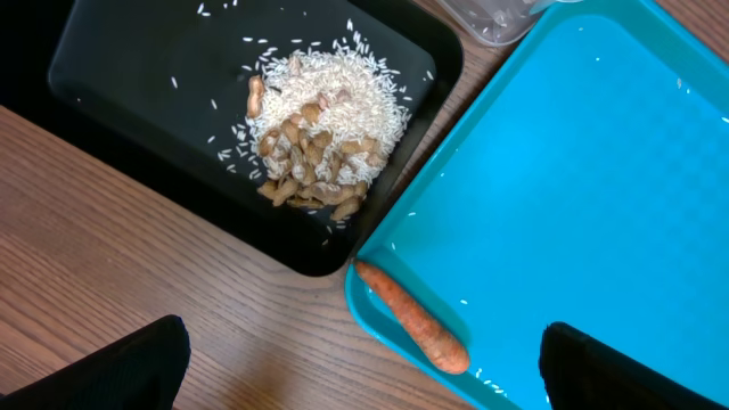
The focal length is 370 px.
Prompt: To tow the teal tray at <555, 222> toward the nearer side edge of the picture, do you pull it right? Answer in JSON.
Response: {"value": "yes"}

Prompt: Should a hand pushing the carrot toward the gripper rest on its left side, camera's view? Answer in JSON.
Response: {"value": "no"}

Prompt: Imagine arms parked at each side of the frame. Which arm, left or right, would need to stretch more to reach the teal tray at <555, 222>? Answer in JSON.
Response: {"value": "left"}

